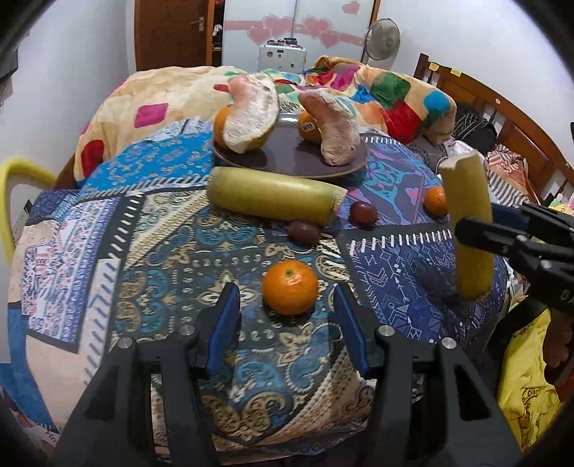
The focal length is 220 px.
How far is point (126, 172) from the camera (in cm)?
21.9
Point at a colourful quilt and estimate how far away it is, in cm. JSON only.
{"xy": [376, 94], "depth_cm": 63.5}
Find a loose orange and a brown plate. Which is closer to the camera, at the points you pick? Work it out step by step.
Loose orange: pixel (290, 287), depth ≈ 11.7 cm
Brown plate: pixel (287, 158), depth ≈ 24.5 cm
Depths: 11.7 < 24.5
Closer to the camera: loose orange
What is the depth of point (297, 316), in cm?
13.0
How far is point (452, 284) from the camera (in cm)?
15.0
